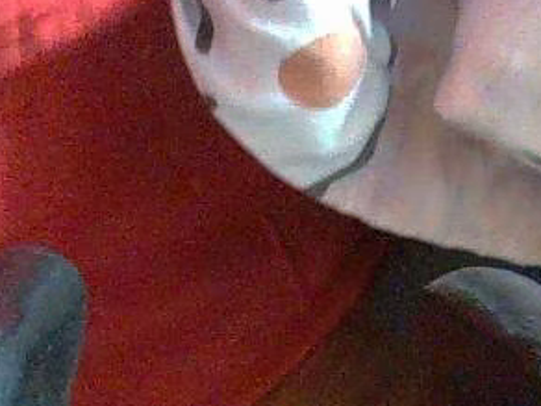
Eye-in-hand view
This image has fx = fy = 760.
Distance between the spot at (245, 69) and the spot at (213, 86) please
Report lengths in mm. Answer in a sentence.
I get 11mm.

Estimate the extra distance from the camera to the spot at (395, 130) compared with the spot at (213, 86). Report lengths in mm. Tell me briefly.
Roughly 34mm farther from the camera.

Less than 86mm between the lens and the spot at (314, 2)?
No.

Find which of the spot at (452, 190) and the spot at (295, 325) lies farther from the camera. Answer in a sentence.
The farther one is the spot at (295, 325).

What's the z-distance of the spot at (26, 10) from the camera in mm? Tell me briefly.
Maybe 175mm.

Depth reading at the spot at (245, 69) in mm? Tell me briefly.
220mm, roughly.

